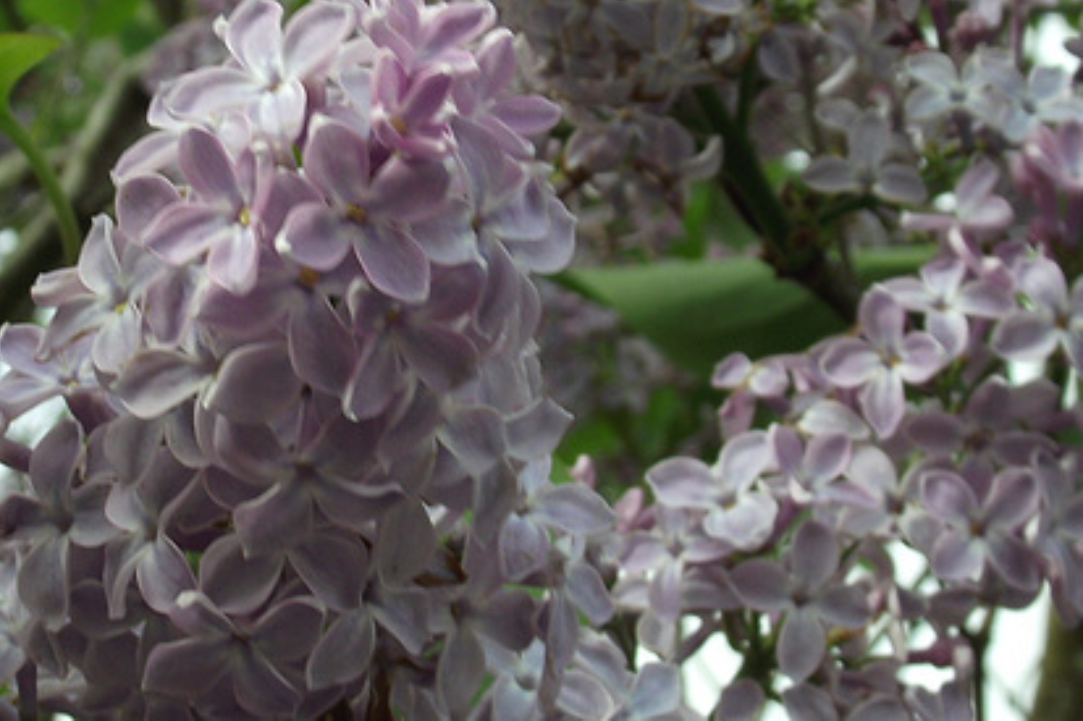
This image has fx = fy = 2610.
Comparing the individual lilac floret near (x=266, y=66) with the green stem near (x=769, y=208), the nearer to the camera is the individual lilac floret.
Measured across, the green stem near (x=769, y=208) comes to 0.5 centimetres.
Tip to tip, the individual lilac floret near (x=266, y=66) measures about 1.9 centimetres.
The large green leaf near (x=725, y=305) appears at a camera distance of 38.3 centimetres.
